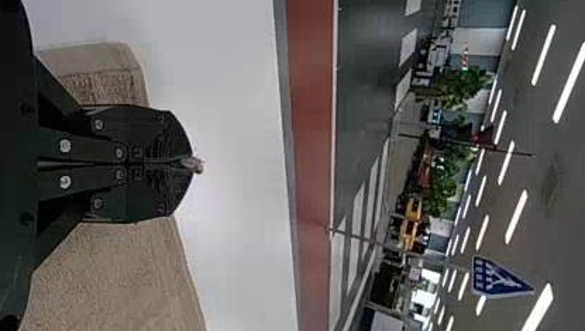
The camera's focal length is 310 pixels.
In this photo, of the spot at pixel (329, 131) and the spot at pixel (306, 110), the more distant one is the spot at pixel (329, 131).
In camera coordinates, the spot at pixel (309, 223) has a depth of ten feet.
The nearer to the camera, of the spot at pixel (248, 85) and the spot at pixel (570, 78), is the spot at pixel (248, 85).
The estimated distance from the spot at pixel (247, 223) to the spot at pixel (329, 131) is nine feet.
